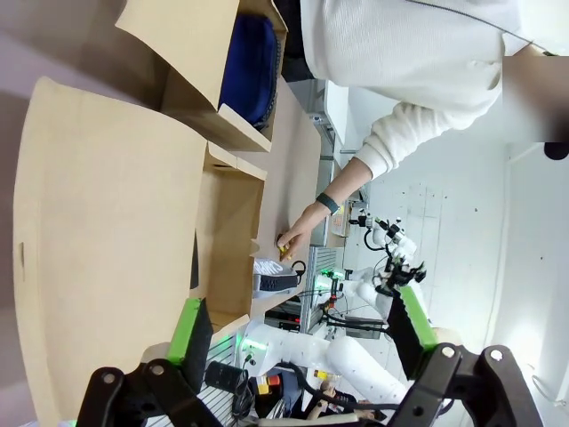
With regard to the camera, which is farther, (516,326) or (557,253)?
(516,326)

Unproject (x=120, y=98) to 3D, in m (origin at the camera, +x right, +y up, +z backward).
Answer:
(-0.179, 0.131, -0.304)

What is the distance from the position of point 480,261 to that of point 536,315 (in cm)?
101.9

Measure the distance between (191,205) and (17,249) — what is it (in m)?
0.189

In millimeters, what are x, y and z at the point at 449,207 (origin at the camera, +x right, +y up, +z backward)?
(1755, 114, -3140)

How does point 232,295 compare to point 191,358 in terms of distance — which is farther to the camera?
point 232,295

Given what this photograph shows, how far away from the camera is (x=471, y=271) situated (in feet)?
9.781

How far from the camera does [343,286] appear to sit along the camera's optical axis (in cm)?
230.5

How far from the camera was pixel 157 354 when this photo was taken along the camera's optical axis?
105 millimetres

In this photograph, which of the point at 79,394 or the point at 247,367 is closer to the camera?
the point at 79,394

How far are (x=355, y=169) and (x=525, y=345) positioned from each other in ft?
8.333

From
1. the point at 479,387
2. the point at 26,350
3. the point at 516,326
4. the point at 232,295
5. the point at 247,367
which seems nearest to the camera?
the point at 479,387

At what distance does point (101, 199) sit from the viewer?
20.8 cm

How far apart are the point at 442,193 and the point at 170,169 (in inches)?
134.65

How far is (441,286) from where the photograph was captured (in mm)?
3083

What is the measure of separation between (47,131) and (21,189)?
0.040 meters

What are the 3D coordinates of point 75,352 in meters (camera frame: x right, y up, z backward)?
(-0.149, -0.096, -0.182)

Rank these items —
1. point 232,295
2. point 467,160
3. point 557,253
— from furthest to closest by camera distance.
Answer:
point 467,160 → point 557,253 → point 232,295

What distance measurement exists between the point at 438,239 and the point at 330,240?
1.660 meters

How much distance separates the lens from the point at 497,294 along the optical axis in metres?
2.828

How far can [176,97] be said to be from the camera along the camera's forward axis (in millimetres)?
357

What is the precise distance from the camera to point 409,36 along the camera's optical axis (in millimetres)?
554

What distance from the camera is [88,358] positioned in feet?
0.633
